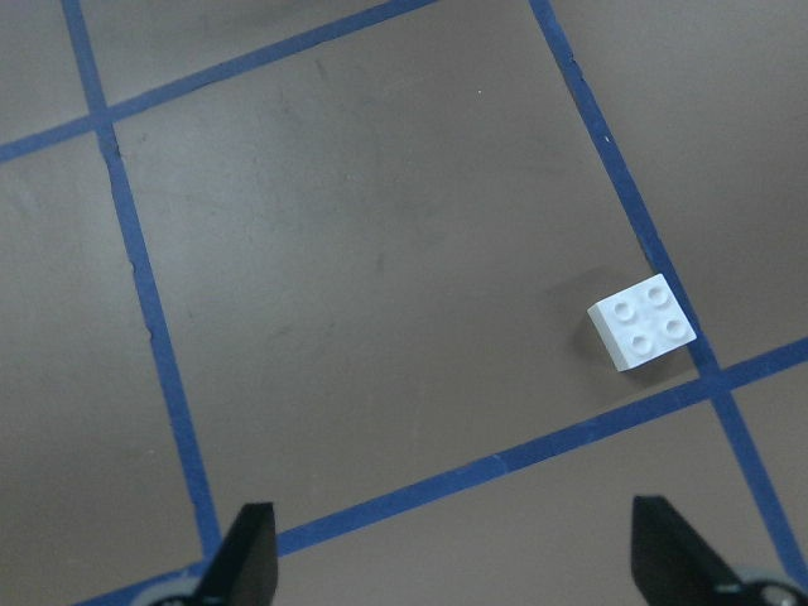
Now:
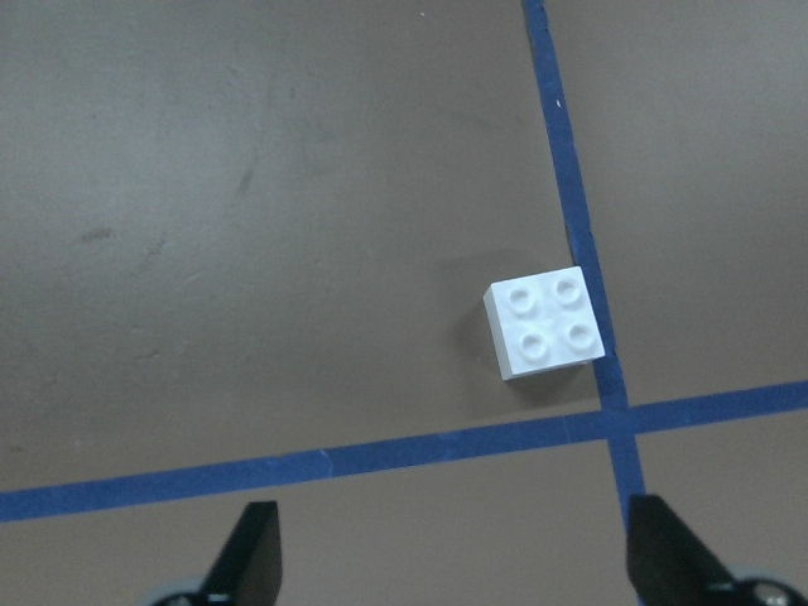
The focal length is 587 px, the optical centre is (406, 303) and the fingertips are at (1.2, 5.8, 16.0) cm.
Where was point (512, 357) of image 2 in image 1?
[626, 356]
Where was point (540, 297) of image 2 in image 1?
[637, 305]
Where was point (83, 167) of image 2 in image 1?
[256, 280]
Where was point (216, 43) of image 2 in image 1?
[326, 157]
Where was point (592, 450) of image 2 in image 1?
[700, 409]
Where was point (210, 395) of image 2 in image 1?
[400, 432]
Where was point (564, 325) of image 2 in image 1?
[661, 322]
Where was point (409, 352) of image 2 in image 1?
[540, 366]
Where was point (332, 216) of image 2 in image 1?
[453, 274]
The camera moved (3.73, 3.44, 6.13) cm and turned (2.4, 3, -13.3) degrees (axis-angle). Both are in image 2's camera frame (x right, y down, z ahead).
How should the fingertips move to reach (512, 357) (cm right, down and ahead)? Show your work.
Match in image 1: (626, 356)
Lens distortion: small
Corrected for the turn = (626, 356) rotated by (-2.4, -3, 13.3) degrees = (573, 425)
Shift in y = 425 - 357 = 68 px
Pixels from centre = 425 - 303 = 122 px
Depth = (focal length · move down - pixels from centre · move ahead) / shift = (587 · 3.44 - 122 · 6.13) / 68 = (2019.28 - 747.86) / 68 = 1271.42 / 68 = 18.7 cm
Right of the camera = (x - centre x) · depth / focal length = (512 - 406) · 18.7 / 587 = 3.4 cm
Down from the camera = (y - centre y) · depth / focal length = (357 - 303) · 18.7 / 587 = 1.7 cm
From the fingertips = (right, down, depth) - fingertips = (3.4, 1.7, 18.7) - (1.2, 5.8, 16.0) = (2.2, -4.1, 2.7) cm
Between the fingers? no
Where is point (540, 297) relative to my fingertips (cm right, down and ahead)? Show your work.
Match in image 1: (637, 305)
Lens distortion: small
Corrected for the turn = (637, 305) rotated by (-2.4, -3, 13.3) degrees = (594, 378)
Shift in y = 378 - 297 = 81 px
Pixels from centre = 378 - 303 = 75 px
Depth = (focal length · move down - pixels from centre · move ahead) / shift = (587 · 3.44 - 75 · 6.13) / 81 = (2019.28 - 459.75) / 81 = 1559.53 / 81 = 19.3 cm
Right of the camera = (x - centre x) · depth / focal length = (540 - 406) · 19.3 / 587 = 4.4 cm
Down from the camera = (y - centre y) · depth / focal length = (297 - 303) · 19.3 / 587 = -0.2 cm
From the fingertips = (right, down, depth) - fingertips = (4.4, -0.2, 19.3) - (1.2, 5.8, 16.0) = (3.2, -6.0, 3.3) cm
Between the fingers? no
